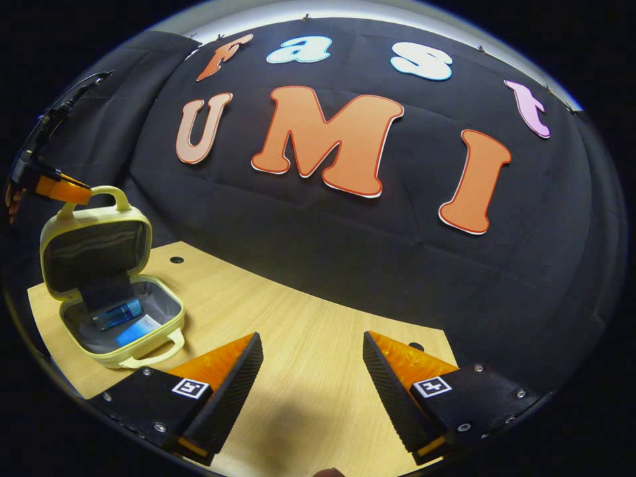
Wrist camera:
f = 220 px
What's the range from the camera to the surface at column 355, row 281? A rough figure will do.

About 616 mm

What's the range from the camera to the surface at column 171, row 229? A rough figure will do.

About 782 mm

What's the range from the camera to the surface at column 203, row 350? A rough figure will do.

About 350 mm

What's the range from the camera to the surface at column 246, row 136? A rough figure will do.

About 557 mm

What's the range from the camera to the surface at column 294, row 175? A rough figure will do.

About 554 mm

